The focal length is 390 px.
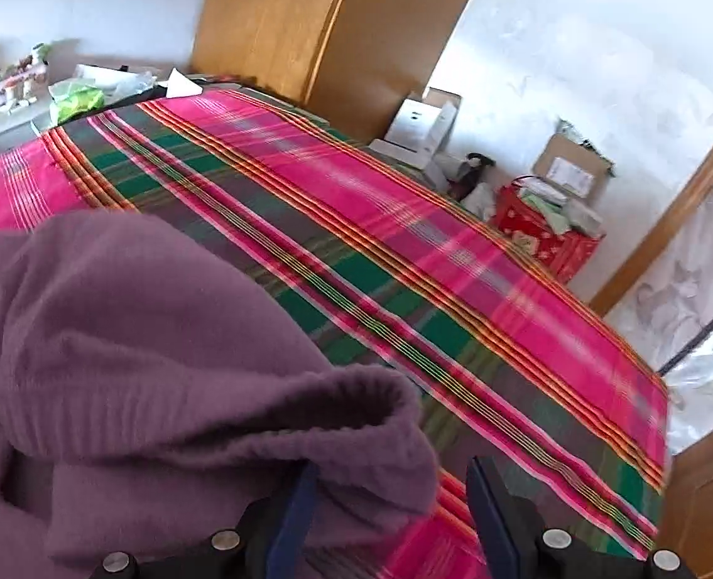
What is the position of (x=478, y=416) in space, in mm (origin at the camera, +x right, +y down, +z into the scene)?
(77, 79, 225)

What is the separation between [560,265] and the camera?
1003 millimetres

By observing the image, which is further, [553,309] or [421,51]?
[421,51]

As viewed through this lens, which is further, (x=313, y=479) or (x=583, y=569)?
(x=313, y=479)

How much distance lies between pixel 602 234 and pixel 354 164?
0.865 metres

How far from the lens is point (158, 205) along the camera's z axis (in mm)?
293

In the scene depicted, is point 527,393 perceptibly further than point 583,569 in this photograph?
Yes

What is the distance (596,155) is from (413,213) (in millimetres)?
926

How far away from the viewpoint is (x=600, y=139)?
97.7 centimetres

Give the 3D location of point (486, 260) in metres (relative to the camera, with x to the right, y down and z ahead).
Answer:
(0.129, -0.032, 0.371)

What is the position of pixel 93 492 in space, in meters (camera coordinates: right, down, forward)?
(-0.088, 0.059, 0.090)

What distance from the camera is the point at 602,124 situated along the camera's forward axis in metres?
0.955

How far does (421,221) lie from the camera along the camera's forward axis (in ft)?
1.255

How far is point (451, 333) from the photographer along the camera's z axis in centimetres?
27.5

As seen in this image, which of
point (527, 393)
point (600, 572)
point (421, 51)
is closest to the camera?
point (600, 572)

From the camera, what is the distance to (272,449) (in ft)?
0.330

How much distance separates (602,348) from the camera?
332mm

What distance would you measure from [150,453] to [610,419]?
328 millimetres

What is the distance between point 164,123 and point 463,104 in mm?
1157

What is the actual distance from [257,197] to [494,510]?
1.038 feet

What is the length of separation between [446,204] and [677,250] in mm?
1265

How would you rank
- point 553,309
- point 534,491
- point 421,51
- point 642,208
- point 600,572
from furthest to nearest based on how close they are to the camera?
point 421,51 > point 642,208 > point 553,309 > point 534,491 > point 600,572

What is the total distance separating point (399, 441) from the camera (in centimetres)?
10.0
